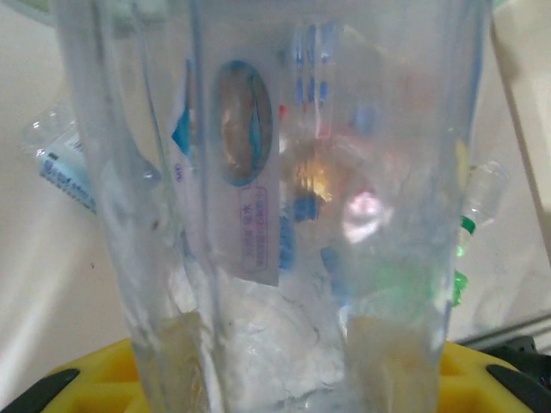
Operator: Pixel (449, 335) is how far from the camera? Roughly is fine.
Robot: 0.47 m.
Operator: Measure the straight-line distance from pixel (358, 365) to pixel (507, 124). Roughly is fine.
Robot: 0.80 m.
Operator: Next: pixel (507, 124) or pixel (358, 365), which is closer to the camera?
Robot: Pixel (358, 365).
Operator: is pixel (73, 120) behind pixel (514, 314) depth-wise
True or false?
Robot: False.
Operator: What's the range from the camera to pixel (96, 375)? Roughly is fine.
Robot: 0.06 m.
